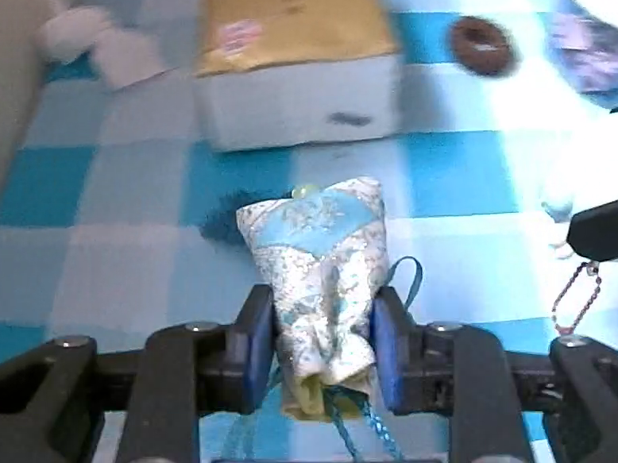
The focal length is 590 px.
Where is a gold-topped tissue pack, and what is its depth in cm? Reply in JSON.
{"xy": [297, 40], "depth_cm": 27.5}
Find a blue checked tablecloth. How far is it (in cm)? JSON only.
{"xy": [141, 197], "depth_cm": 29.3}
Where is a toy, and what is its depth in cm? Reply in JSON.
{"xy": [610, 175], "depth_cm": 15.7}
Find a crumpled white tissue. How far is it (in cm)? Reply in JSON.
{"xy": [85, 30], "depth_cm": 34.6}
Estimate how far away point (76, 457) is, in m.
0.071
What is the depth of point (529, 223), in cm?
27.7
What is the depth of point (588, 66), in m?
0.325
